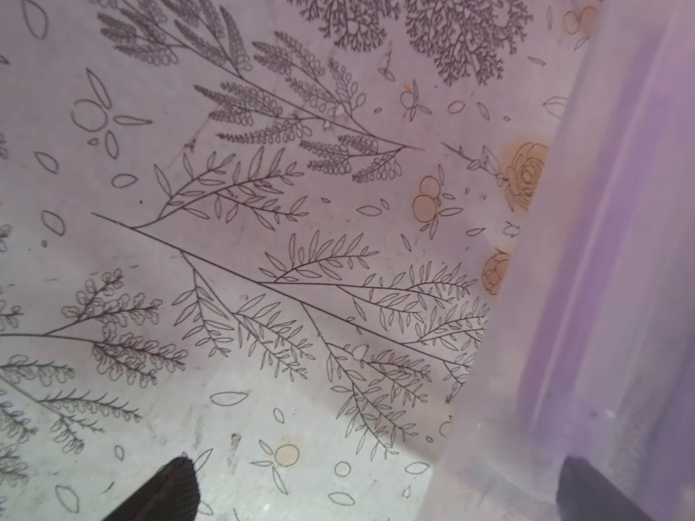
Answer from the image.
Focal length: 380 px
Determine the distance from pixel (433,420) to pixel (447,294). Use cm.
4.9
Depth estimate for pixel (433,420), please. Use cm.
15.3
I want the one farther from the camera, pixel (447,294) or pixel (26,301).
pixel (447,294)
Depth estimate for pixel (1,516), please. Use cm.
11.9
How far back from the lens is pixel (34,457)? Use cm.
11.9
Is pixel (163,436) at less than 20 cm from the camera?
yep
